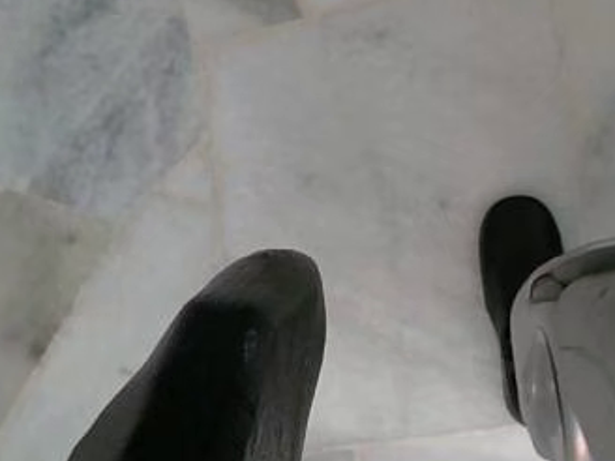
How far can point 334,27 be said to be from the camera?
68.1 cm

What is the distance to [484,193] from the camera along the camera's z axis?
65.4 cm

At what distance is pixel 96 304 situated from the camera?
0.744m

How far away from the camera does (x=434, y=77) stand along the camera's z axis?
661 millimetres

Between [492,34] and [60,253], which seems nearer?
[492,34]

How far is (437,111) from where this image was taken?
661mm

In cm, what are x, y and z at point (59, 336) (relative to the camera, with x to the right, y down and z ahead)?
(-23.1, 10.1, 75.5)

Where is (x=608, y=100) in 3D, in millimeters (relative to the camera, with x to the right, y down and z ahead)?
(260, -113, 627)

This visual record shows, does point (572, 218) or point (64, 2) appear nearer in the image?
point (572, 218)

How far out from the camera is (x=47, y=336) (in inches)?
29.82

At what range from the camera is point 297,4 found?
0.688 m

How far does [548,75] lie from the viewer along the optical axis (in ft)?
2.093

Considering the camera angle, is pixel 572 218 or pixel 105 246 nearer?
pixel 572 218

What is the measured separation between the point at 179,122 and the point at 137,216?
9.5 cm

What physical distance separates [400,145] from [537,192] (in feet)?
0.419

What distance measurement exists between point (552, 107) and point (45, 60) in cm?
46.9

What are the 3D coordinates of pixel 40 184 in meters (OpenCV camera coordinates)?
(-0.247, -0.042, 0.753)

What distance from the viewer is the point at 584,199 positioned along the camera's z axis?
0.635 m

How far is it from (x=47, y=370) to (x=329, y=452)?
279mm

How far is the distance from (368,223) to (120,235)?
23.3cm

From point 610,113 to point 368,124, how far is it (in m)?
0.212
